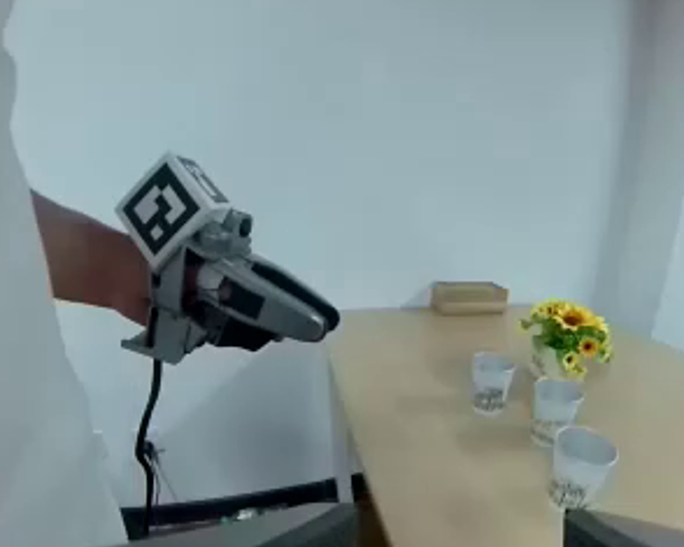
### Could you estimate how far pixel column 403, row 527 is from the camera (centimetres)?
approximately 30.9cm

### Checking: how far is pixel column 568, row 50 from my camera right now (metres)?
approximately 1.015m

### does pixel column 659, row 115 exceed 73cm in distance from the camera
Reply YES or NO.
YES

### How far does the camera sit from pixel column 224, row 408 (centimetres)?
approximately 109.1cm

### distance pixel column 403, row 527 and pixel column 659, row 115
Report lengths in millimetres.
approximately 1681mm

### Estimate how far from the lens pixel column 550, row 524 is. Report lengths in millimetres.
approximately 274mm

